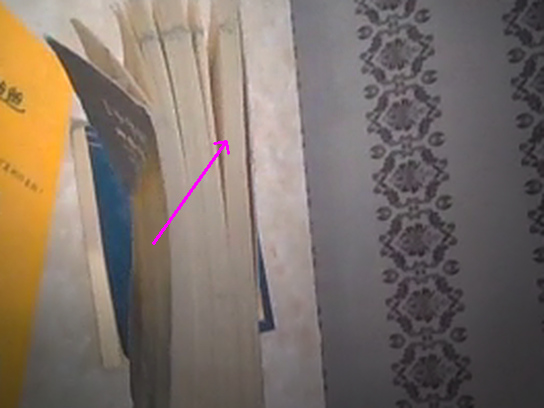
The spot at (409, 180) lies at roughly 766 millimeters from the camera.
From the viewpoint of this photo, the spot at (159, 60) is 89 millimeters away.
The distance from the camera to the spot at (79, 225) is 416 millimeters.
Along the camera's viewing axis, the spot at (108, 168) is 434 millimeters out.
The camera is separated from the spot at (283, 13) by 742 millimeters.
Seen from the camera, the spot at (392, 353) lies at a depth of 739 millimeters.
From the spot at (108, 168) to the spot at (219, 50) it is 353 millimeters.
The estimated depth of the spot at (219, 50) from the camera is 90 millimeters.
